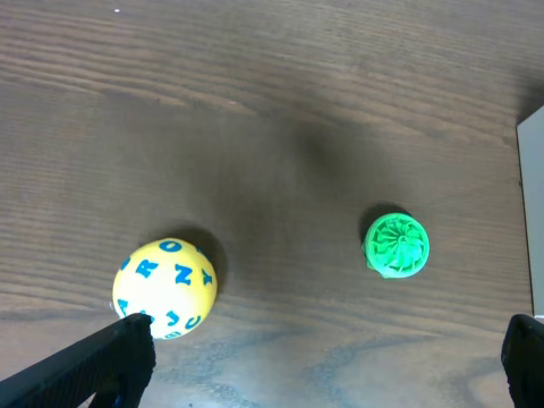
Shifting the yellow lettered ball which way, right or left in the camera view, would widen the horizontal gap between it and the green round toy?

left

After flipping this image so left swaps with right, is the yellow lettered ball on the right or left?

right

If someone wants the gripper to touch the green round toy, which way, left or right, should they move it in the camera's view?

right

